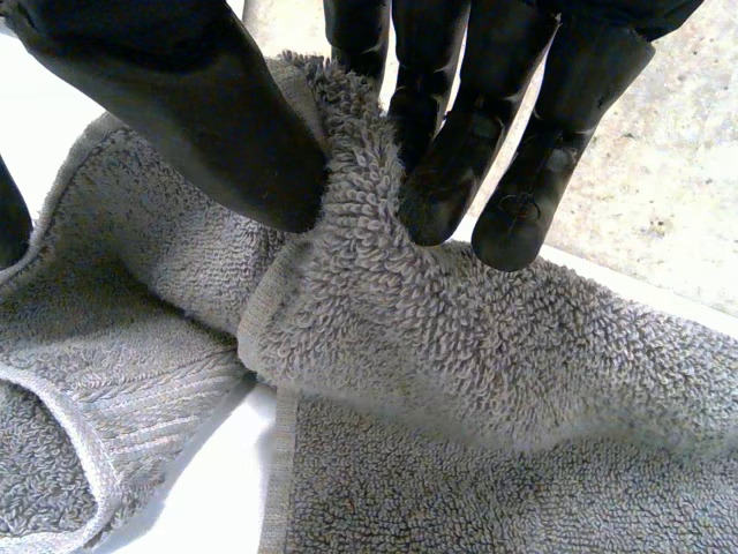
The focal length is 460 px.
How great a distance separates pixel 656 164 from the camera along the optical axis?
56.0cm

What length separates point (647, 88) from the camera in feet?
1.81

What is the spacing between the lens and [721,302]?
1.805 ft

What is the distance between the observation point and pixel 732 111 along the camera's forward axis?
512 mm

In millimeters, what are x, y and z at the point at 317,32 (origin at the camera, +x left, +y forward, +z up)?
(82, 789, 419)

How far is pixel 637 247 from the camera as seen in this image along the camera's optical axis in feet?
1.93

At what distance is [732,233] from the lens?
0.53 metres

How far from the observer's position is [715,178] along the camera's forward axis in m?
0.53

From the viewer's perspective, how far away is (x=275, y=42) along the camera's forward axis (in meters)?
0.84

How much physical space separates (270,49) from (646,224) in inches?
27.72

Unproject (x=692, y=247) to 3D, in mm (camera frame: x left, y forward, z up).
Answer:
(-404, 556, 32)

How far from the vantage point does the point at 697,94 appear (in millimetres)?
526

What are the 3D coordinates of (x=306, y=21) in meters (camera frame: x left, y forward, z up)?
(0.104, 0.798, 0.445)
